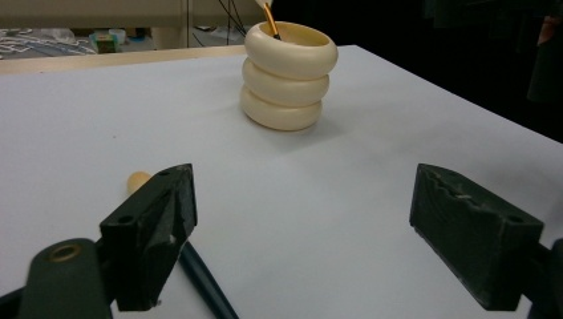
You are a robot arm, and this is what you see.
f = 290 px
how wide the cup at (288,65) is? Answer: About 9.7 centimetres
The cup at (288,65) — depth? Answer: About 28.4 centimetres
